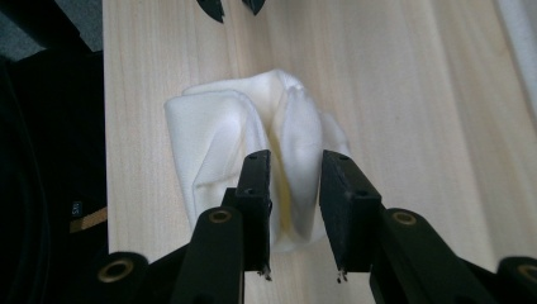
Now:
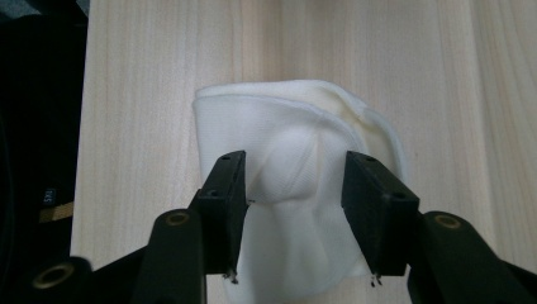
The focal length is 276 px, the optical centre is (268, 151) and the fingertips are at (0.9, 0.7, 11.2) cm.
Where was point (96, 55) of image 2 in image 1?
[113, 69]
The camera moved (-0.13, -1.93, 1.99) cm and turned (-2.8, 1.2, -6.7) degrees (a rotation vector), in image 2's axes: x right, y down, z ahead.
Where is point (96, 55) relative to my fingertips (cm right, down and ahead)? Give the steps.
Same point in image 1: (113, 69)
Lens distortion: small
Without the rotation = (113, 69) rotated by (2.8, -1.2, 6.7) degrees = (114, 35)
Disparity in y = 35 − 55 = -20 px
Pixels from centre = 35 − 151 = -116 px
Depth = (focal length × move down − pixels from centre × move ahead) ÷ disparity = (276 × (-1.93) − (-116) × 1.99) ÷ (-20) = (-532.68 − (-230.84)) ÷ (-20) = -301.84 ÷ (-20) = 15.1 cm
Right of the camera ≈ -9.5 cm
Down from the camera ≈ -5.4 cm
Offset = (right, down, depth) − fingertips = (-9.5, -5.4, 15.1) − (0.9, 0.7, 11.2) = (-10.4, -6.1, 3.9) cm
Is that point where the fingertips would close? no
